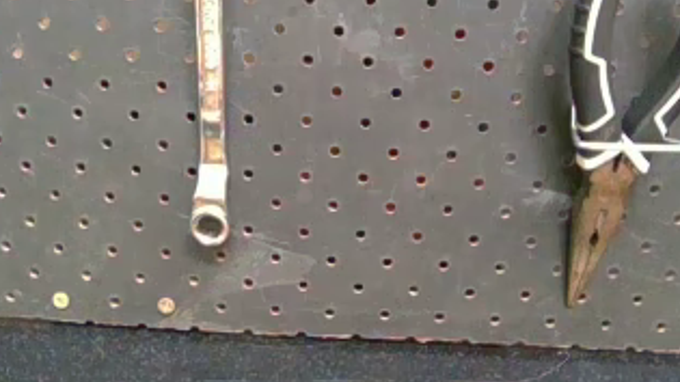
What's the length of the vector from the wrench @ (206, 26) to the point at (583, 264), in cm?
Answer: Straight line: 19.8 cm.
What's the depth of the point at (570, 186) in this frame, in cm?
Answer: It's about 31.7 cm away.
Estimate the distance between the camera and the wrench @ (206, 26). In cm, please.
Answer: 29.4 cm.
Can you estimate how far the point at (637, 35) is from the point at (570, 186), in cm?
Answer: ~7.0 cm
